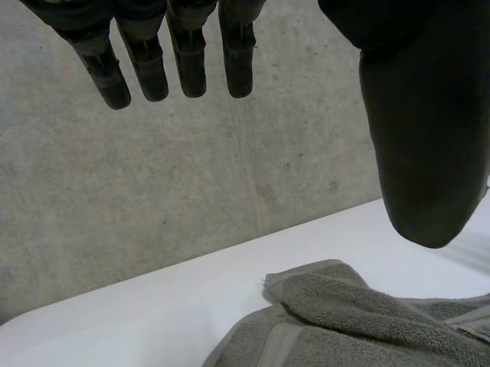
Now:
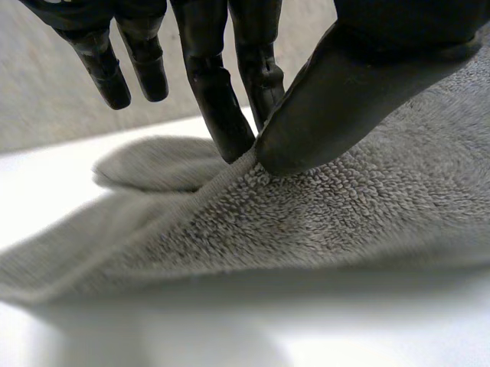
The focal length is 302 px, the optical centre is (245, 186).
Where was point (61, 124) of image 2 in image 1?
[217, 235]
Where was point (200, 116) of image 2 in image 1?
[326, 216]
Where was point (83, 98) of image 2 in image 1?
[232, 214]
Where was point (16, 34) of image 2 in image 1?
[192, 176]
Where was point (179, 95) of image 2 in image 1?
[306, 201]
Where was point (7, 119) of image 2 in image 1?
[183, 236]
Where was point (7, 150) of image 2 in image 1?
[181, 259]
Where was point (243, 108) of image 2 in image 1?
[366, 203]
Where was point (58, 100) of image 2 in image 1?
[215, 218]
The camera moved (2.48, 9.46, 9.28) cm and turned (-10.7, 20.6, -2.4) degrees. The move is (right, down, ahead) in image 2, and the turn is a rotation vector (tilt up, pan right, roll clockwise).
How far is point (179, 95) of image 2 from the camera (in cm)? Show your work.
In image 1: (306, 201)
Lens distortion: small
Without the rotation = (306, 201) rotated by (10.7, -20.6, 2.4) degrees = (196, 144)
Parallax in y = 144 - 95 = 49 px
Pixels from centre = 144 - 186 = -42 px
Depth = (focal length * move down - pixels from centre * move ahead) / parallax = (302 * 9.46 - (-42) * 9.28) / 49 = (2856.92 - (-389.76)) / 49 = 3246.68 / 49 = 66.3 cm
